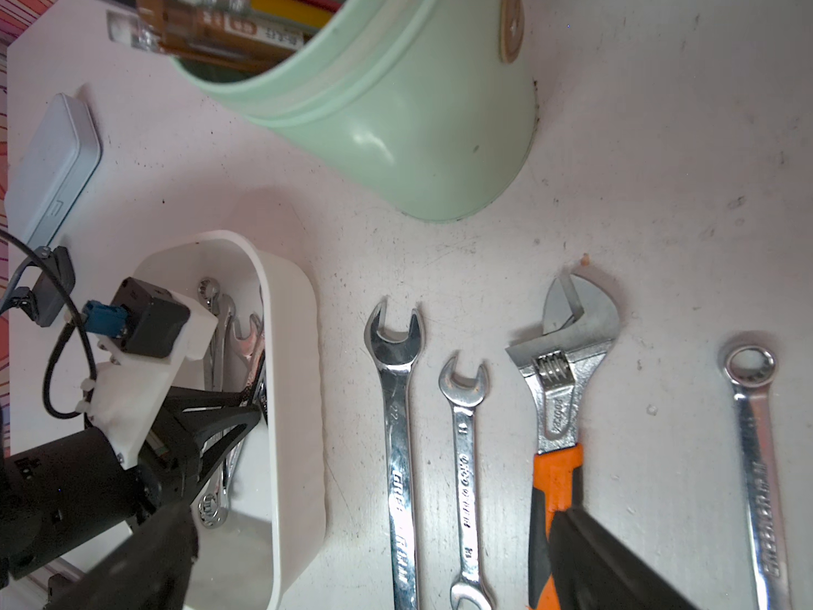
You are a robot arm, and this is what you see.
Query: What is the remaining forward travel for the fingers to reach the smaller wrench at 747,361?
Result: approx. 8.3 centimetres
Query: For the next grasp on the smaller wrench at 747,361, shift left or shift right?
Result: right
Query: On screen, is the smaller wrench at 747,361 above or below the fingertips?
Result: above
